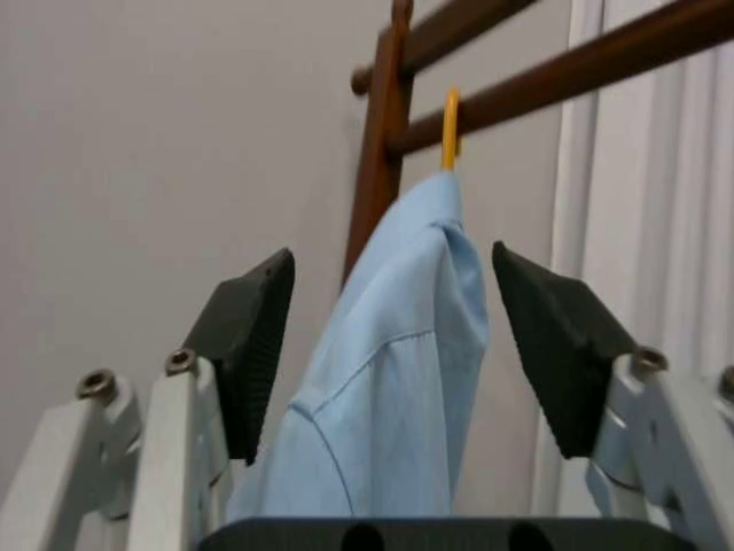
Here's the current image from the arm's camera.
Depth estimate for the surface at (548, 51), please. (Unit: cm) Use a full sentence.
The distance from the camera to the surface at (548, 51) is 66.3 centimetres.
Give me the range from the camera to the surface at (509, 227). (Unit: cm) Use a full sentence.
The distance from the camera to the surface at (509, 227) is 60.5 centimetres.
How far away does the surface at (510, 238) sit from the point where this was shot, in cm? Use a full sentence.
Looking through the camera, the surface at (510, 238) is about 60.6 centimetres away.
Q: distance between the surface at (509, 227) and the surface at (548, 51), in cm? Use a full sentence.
distance from the surface at (509, 227) to the surface at (548, 51) is roughly 26.8 centimetres
